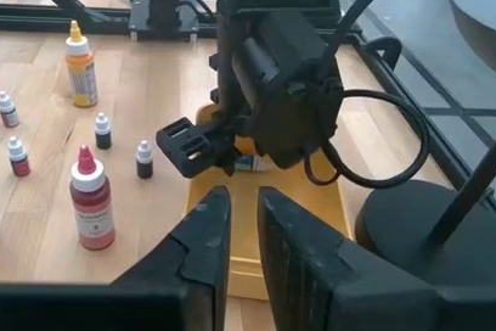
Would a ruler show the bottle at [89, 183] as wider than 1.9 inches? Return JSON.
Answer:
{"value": false}
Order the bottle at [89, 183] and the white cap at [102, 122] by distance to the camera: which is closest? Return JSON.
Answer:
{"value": "bottle"}
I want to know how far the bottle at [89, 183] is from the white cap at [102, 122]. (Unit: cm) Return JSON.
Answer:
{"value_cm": 16.8}
